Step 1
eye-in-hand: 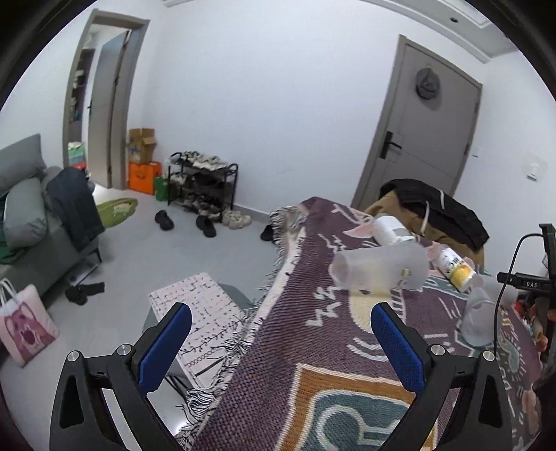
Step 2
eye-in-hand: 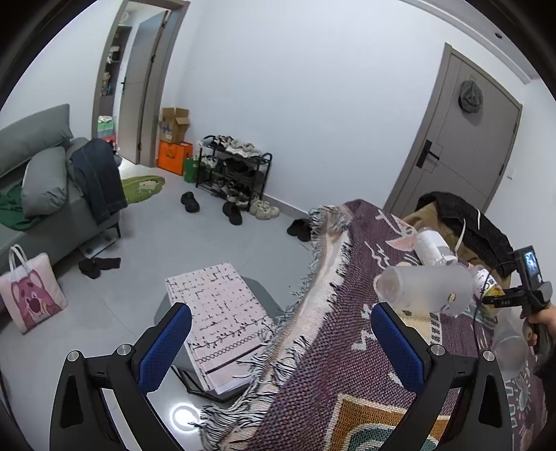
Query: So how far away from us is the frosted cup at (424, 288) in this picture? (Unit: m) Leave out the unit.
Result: 0.23
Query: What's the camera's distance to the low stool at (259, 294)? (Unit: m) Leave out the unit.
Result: 0.62
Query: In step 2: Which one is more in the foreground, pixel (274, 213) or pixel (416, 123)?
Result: pixel (416, 123)
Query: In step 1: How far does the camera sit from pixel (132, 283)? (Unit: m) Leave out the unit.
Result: 1.05
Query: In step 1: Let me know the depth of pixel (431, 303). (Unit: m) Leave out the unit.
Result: 0.31
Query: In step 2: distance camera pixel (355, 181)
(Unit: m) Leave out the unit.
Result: 1.59
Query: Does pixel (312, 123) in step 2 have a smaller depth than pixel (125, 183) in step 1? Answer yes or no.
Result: yes
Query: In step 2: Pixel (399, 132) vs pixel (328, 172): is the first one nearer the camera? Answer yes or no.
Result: yes
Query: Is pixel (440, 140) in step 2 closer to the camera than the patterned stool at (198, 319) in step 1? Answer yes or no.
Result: no
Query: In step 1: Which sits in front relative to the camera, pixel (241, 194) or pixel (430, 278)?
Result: pixel (430, 278)
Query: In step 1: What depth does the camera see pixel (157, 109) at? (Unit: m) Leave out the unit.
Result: 1.65
